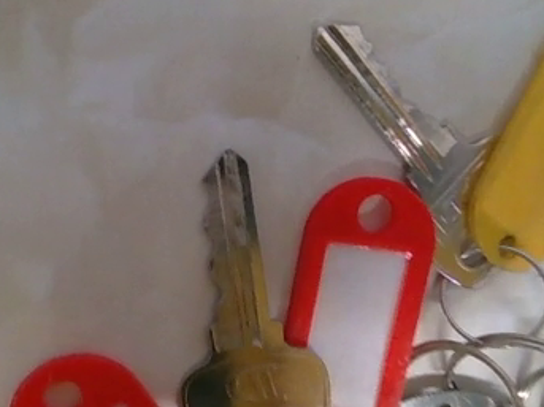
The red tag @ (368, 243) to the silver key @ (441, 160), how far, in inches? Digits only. 0.8
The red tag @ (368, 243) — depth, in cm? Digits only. 10.5
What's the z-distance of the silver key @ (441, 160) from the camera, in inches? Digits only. 4.2
